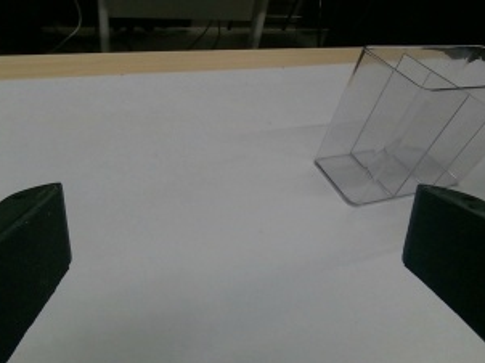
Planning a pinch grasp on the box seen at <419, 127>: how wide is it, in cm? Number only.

16.3

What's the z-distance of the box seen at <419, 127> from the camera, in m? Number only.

0.228

